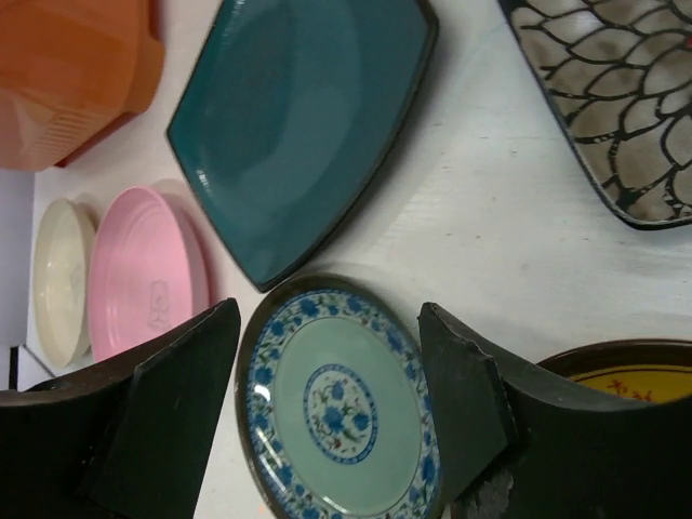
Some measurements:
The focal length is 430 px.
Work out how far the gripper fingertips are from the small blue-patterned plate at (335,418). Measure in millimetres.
Roughly 109 mm.
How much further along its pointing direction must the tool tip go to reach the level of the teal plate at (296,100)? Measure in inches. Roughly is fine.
Roughly 6 in.
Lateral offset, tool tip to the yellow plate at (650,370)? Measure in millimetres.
Right: 104 mm.
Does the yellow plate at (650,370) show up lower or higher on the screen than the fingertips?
Lower.
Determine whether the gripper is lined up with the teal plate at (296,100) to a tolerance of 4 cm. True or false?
True.
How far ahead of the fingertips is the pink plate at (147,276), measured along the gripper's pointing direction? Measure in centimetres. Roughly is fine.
Roughly 16 cm.
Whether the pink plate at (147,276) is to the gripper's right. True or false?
False.
